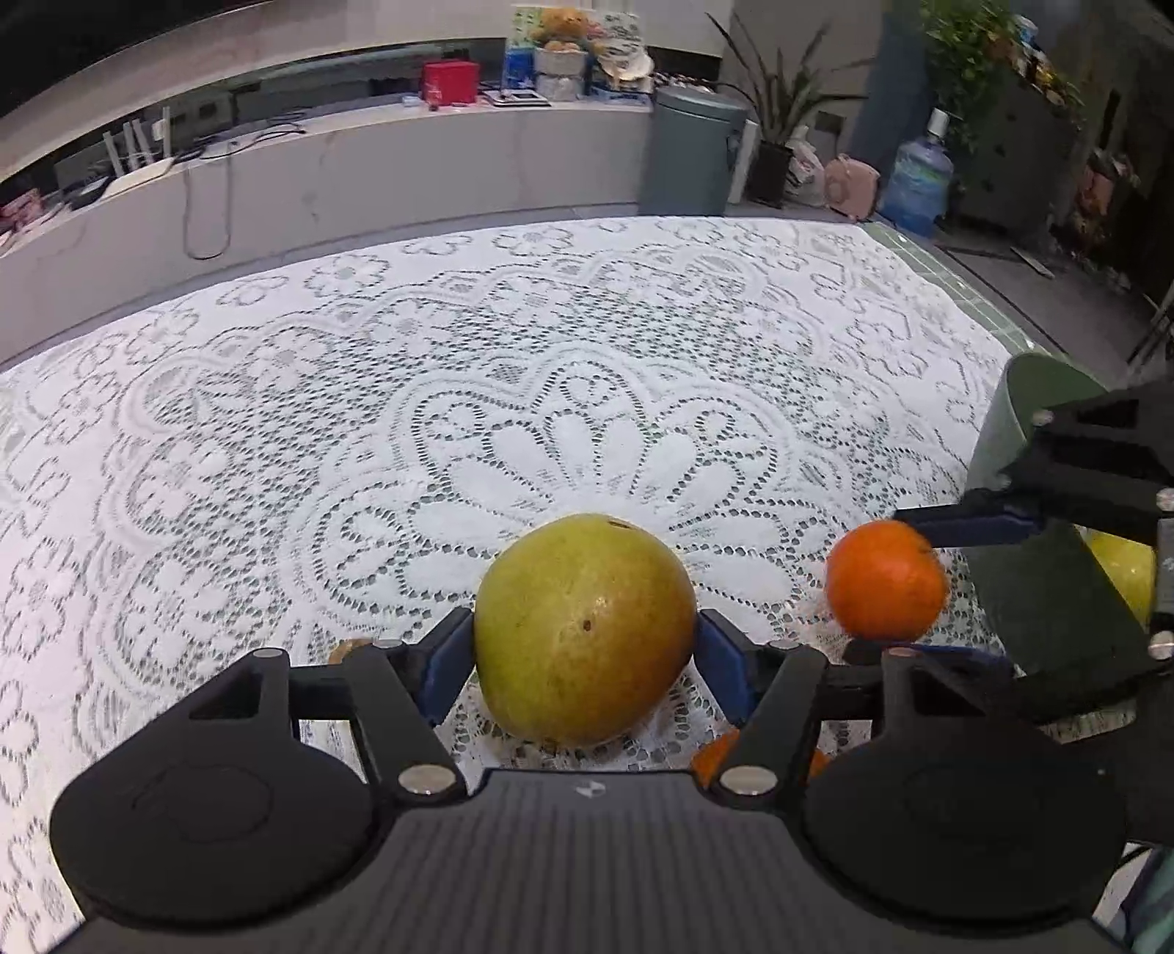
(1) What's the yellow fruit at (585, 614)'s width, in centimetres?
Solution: 5.7 cm
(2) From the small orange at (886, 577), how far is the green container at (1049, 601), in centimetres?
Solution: 8.8 cm
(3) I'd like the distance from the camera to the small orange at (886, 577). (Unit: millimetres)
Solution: 150 mm
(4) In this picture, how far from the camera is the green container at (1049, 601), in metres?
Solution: 0.153 m
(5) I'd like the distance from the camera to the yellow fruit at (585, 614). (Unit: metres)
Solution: 0.128 m
